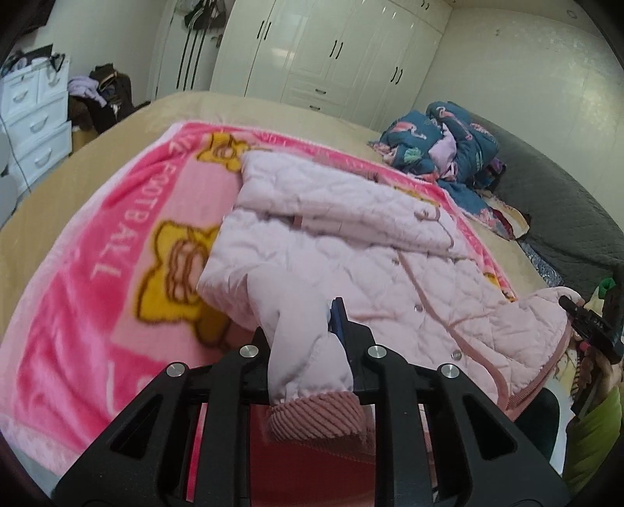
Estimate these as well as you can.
Point to a pink quilted jacket. It may not be in the frame, in which case answer 'missing'. (351, 265)
